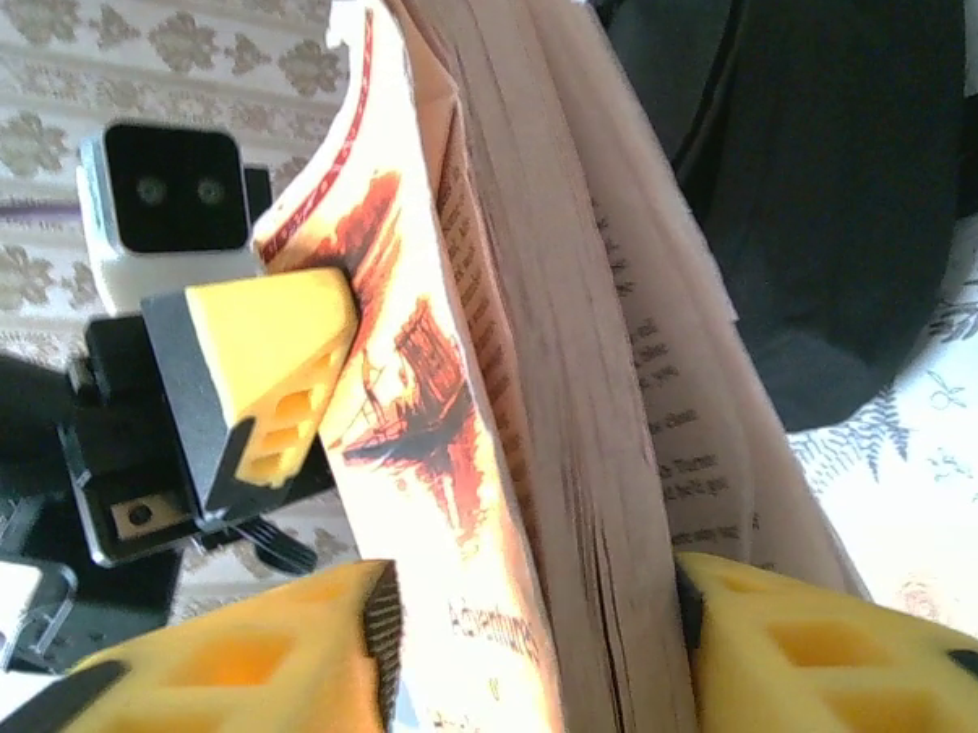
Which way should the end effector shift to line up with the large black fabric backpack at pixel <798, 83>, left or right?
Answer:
Right.
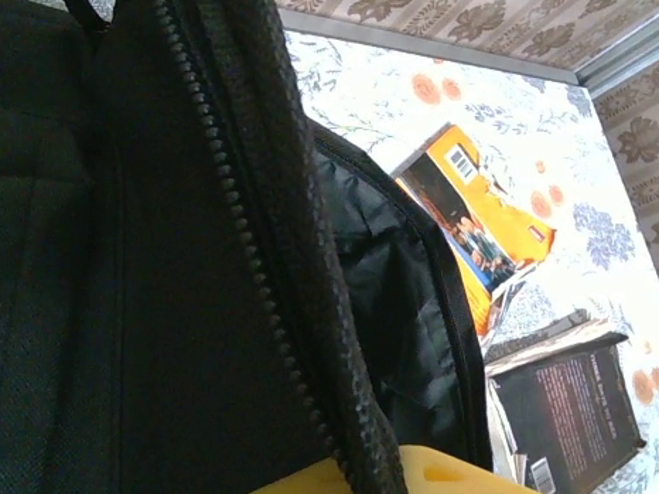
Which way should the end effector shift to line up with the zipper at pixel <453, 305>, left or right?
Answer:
Right.
